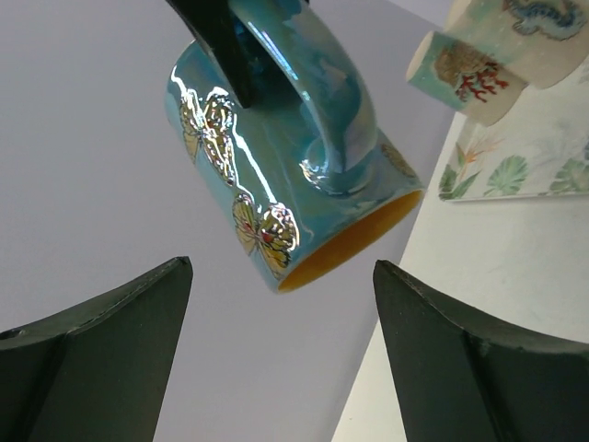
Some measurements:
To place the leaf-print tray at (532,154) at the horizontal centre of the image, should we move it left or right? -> Left.
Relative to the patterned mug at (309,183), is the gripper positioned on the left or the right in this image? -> Left.
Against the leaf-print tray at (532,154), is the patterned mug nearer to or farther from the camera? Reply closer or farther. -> Closer.
